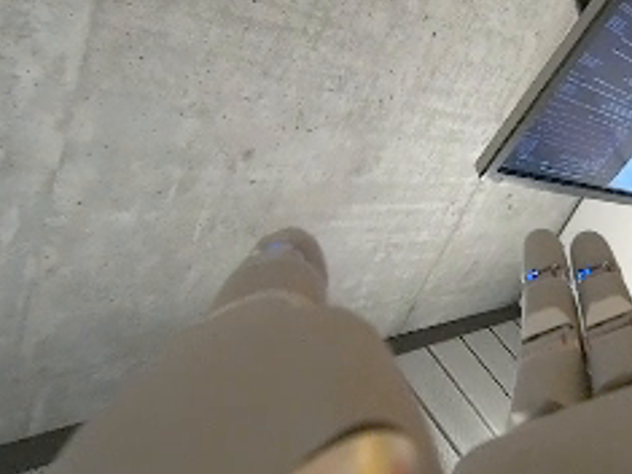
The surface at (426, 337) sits 2.31 m from the camera.
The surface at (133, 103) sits 1.21 m from the camera.
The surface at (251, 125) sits 1.35 m from the camera.
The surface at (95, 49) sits 1.12 m from the camera.
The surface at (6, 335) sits 1.41 m from the camera.
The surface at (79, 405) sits 1.64 m from the camera.
